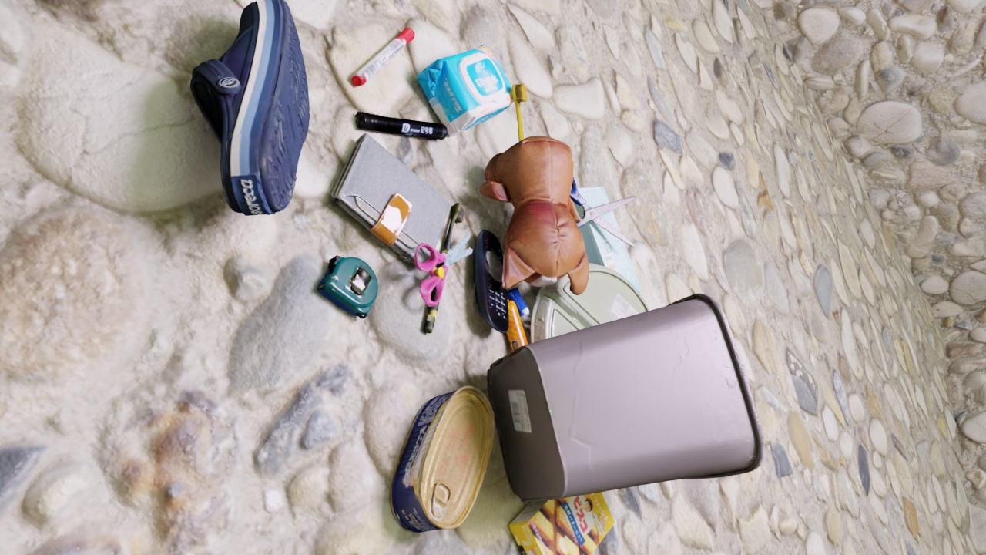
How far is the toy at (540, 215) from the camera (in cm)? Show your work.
Edge pixels: (550, 137), (574, 293)
Actual size ≈ 19.8 cm
Apparent size = √((574 - 550)² + (293 - 137)²) = 158 px
Focal length ≈ 710 px
Depth = focal length · actual size / apparent size = 710 · 19.8 / 158 = 89.0 cm
